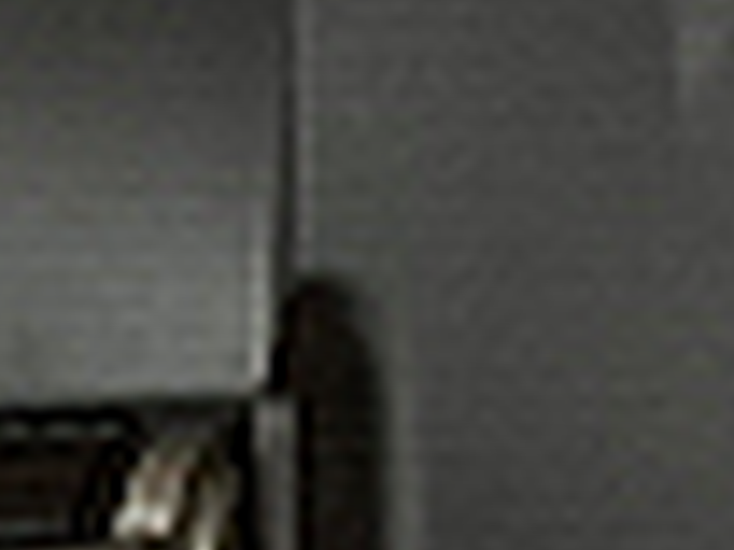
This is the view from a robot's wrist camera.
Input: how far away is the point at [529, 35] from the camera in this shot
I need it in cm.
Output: 44
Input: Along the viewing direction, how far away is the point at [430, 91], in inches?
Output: 17
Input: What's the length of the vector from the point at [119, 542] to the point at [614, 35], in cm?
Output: 23
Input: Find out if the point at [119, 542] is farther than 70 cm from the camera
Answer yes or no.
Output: no
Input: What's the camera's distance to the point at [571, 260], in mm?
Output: 425
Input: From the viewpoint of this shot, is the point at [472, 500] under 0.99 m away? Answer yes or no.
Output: yes
